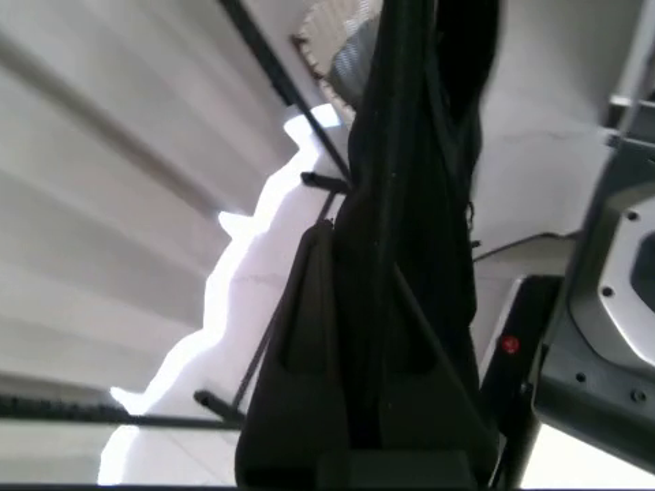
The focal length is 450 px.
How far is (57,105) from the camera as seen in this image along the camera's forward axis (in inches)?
32.47

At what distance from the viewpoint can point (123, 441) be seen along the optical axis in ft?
3.824

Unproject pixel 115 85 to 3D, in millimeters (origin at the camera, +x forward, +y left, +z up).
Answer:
(904, 446, 337)

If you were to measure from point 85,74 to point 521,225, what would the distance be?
40.03 inches

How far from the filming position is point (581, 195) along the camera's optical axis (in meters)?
1.064

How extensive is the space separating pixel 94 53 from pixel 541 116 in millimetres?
1064

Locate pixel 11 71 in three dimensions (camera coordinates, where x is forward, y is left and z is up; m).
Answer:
(0.737, 0.551, 0.305)

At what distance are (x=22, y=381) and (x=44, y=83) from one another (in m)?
0.621

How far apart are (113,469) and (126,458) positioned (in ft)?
0.132

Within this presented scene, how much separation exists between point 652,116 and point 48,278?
0.970 meters

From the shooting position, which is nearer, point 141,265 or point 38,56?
point 38,56

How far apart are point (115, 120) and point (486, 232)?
897 millimetres

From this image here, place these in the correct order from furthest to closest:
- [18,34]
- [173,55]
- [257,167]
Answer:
[257,167] > [173,55] > [18,34]

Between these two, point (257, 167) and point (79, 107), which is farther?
point (257, 167)

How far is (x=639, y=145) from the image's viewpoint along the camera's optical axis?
14.28 inches

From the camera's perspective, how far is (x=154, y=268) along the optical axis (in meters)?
1.072

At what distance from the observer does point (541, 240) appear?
0.827 metres

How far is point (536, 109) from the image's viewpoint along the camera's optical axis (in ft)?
3.902

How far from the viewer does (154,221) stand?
106.0cm

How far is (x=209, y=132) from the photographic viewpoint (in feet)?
3.735

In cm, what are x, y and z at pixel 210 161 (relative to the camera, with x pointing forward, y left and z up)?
(118.1, 31.5, 22.5)

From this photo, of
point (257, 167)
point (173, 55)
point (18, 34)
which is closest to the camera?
point (18, 34)

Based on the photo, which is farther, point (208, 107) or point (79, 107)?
point (208, 107)
